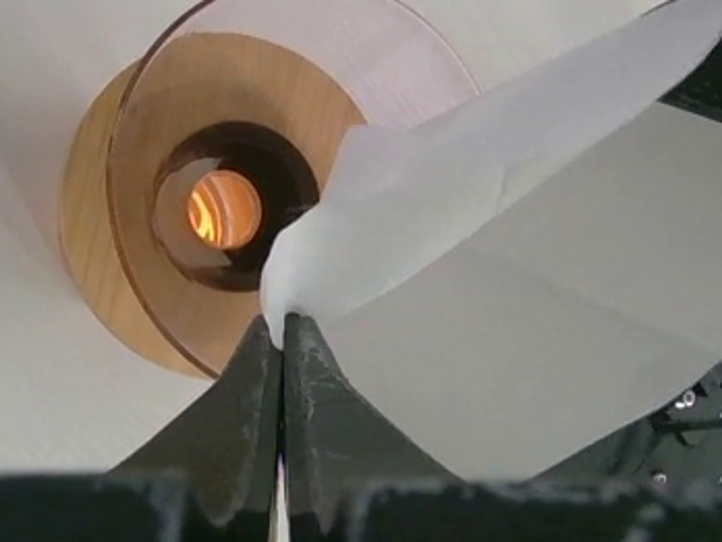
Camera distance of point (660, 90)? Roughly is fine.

157 mm, roughly.

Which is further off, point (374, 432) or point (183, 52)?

Point (183, 52) lies farther out.

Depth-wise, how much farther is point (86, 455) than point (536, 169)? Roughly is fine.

Estimated 223 mm.

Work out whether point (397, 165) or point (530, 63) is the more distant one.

That's point (530, 63).

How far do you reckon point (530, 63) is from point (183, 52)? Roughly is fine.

Estimated: 296 mm.

